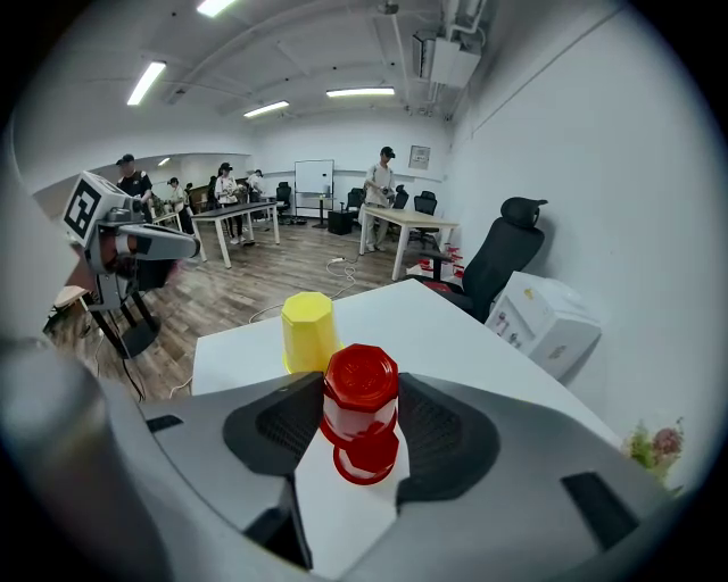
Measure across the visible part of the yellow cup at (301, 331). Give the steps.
Physical size ≈ 4.5 cm
Edge pixels: (284, 332), (335, 331)
Size in the image = sqrt((335 - 284)^2 + (332 - 331)^2) = 51 px
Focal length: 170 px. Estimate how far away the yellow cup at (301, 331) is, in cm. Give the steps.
Distance = focal length * physical size / size in the image = 170 * 4.5 / 51 = 15.0 cm
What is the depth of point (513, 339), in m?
0.473
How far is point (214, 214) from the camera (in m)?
1.767
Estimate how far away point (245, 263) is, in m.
2.263
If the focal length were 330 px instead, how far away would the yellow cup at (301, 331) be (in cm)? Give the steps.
Distance = focal length * physical size / size in the image = 330 * 4.5 / 51 = 29.1 cm
